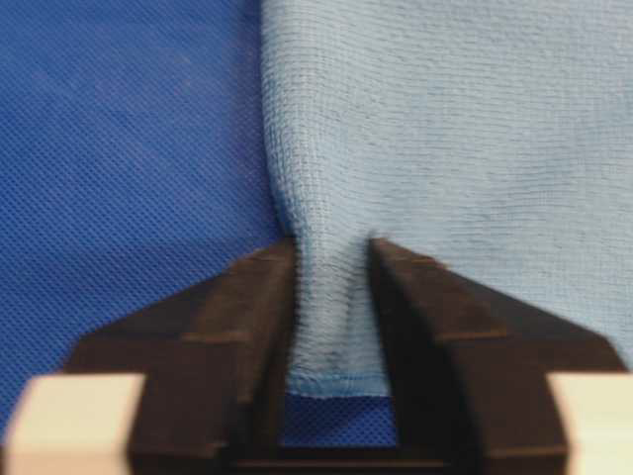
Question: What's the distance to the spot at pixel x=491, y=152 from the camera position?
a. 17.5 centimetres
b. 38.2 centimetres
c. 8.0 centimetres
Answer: a

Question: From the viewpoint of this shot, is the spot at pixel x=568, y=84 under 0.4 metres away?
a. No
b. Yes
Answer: b

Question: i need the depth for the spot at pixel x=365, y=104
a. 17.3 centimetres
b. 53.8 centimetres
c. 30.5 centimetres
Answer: a

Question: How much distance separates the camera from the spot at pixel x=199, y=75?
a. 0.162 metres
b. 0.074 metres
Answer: a

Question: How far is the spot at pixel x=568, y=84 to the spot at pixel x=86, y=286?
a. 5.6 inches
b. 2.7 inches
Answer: a

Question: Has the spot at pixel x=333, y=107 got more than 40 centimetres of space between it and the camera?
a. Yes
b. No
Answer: b

